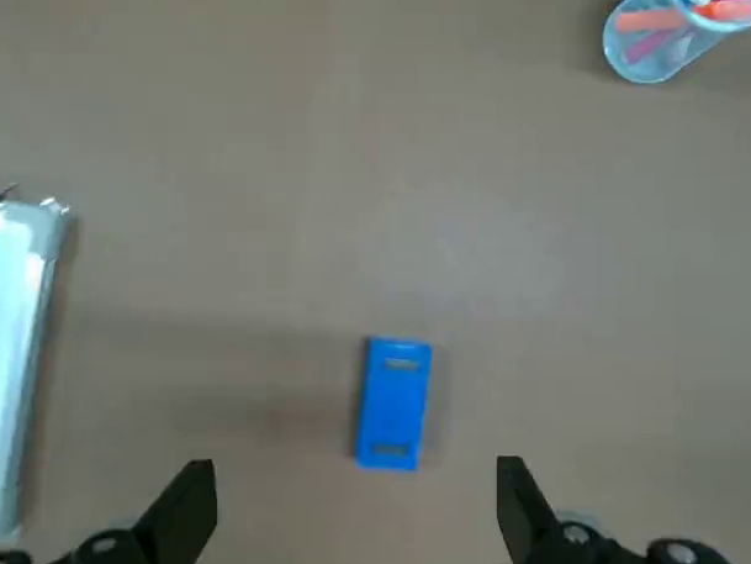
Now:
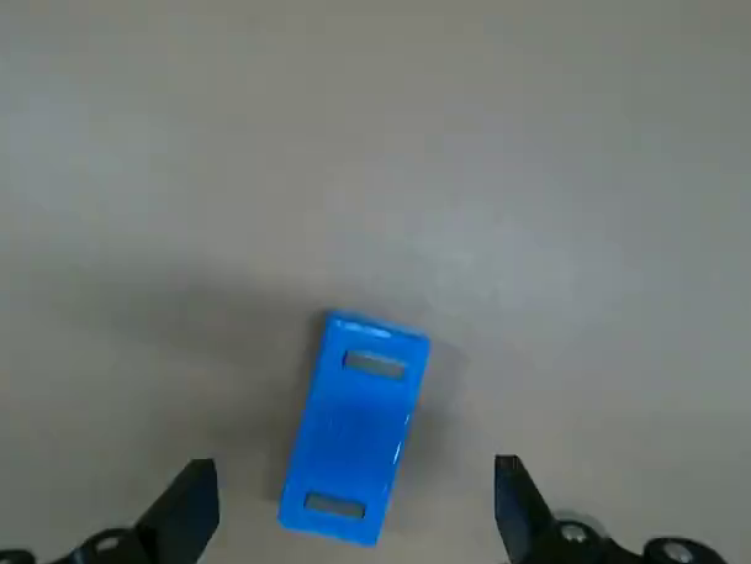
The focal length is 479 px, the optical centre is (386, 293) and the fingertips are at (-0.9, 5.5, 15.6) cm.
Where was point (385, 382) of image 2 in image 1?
[408, 374]
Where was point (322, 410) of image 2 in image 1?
[373, 397]
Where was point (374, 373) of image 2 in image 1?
[401, 369]
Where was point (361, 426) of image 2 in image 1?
[398, 402]
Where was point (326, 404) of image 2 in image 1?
[375, 393]
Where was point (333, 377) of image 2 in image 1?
[377, 375]
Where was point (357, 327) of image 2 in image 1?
[387, 345]
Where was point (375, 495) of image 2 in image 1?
[411, 440]
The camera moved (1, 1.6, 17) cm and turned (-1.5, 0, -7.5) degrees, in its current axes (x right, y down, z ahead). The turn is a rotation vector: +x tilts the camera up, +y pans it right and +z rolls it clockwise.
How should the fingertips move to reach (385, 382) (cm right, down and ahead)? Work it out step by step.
In image 1: (408, 374)
Lens distortion: small
Without the rotation = (408, 374) rotated by (1.5, 0, 7.5) degrees = (398, 363)
Shift in y = 363 − 382 = -19 px
Pixels from centre = 363 − 293 = 70 px
Depth = (focal length × move down − pixels from centre × move ahead) / shift = (479 × 1.6 − 70 × 17) / (-19) = (766.4 − 1190) / (-19) = -423.6 / (-19) = 22.3 cm
Right of the camera = (x − centre x) × depth / focal length = (385 − 386) × 22.3 / 479 = 0.0 cm
Down from the camera = (y − centre y) × depth / focal length = (382 − 293) × 22.3 / 479 = 4.1 cm
Offset = (right, down, depth) − fingertips = (0.0, 4.1, 22.3) − (-0.9, 5.5, 15.6) = (0.9, -1.4, 6.7) cm
Is that point where the fingertips would close? no
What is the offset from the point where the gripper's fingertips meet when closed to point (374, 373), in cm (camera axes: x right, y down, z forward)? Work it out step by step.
In image 1: (401, 369)
Lens distortion: small, but the point shifts too little to triangulate reliably
Depth by eye ≈ 22.9 cm
Right of the camera = (x − centre x) × depth / focal length = (374 − 386) × 22.9 / 479 = -0.6 cm
Down from the camera = (y − centre y) × depth / focal length = (373 − 293) × 22.9 / 479 = 3.8 cm
Offset = (right, down, depth) − fingertips = (-0.6, 3.8, 22.9) − (-0.9, 5.5, 15.6) = (0.3, -1.7, 7.3) cm
Is that point where the fingertips would close? no
